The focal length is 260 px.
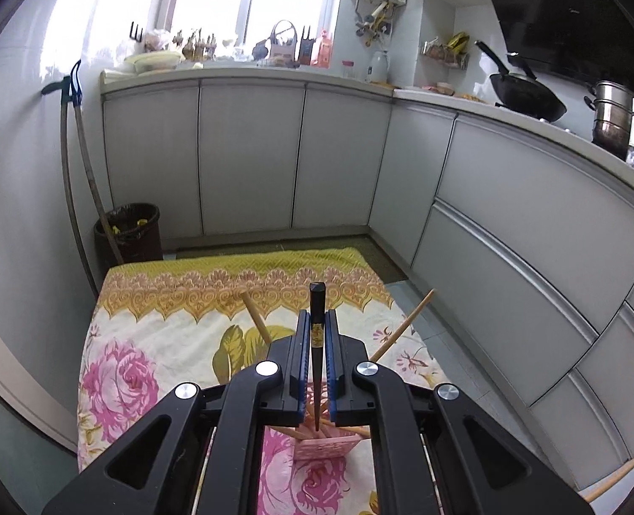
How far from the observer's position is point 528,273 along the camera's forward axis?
534 millimetres

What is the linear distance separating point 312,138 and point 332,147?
0.331 feet

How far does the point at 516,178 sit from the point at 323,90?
76.1cm

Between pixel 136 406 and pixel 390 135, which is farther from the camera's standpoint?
pixel 390 135

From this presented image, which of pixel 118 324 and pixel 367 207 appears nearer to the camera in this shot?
pixel 118 324

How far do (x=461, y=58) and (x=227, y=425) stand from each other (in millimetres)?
1740

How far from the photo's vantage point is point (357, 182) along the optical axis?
3.850 ft

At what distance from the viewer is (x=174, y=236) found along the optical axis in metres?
1.007

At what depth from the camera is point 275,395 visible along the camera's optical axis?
2.75 inches

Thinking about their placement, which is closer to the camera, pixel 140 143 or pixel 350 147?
pixel 140 143

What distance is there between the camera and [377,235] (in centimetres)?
127.5

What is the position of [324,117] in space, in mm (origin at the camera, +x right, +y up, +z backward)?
(31, 563, -943)

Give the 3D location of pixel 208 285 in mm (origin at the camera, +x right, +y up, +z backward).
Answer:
(-211, -54, -474)

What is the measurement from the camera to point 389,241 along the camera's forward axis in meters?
1.176

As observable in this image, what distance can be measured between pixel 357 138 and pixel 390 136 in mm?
156

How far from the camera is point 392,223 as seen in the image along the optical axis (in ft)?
3.735

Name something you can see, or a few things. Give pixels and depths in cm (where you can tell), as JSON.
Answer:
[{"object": "floral cloth", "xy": [150, 358], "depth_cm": 32.4}, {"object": "pink mesh holder", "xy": [326, 446]}, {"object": "dark bin", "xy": [127, 231], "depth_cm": 63.5}, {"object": "black chopstick", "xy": [317, 350]}]

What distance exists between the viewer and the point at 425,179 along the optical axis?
89.5 centimetres
